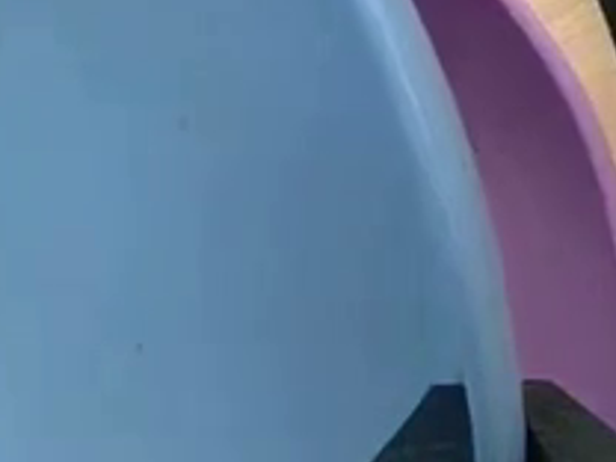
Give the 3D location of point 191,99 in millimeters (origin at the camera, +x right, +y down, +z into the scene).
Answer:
(-15, -17, 124)

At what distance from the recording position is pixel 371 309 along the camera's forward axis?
111mm

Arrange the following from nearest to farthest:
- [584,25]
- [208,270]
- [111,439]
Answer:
1. [208,270]
2. [111,439]
3. [584,25]

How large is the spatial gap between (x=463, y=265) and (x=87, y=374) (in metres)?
0.088

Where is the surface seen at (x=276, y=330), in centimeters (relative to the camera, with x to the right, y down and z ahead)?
(-0.4, 1.3, 12.4)

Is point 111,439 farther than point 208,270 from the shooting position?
Yes

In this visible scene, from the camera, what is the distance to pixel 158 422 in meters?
0.145

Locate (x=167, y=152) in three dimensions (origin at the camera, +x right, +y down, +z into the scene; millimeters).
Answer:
(-18, -10, 131)

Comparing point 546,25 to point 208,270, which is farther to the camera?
point 546,25

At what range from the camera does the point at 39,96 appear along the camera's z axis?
146mm

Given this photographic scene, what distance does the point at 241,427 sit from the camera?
0.133 m

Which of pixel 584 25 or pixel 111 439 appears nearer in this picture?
pixel 111 439

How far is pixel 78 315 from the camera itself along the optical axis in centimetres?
15.2

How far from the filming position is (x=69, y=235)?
0.149 meters

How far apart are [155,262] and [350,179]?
4.2 cm

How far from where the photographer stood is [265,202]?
12.0 cm

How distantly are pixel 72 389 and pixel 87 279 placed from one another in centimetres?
2.0

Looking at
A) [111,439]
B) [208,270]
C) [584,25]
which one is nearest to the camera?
[208,270]

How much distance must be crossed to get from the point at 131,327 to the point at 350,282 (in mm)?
46

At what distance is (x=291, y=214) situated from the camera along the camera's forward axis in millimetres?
117

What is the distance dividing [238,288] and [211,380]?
16 mm

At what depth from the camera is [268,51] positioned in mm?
112

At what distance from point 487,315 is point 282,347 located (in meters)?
0.045
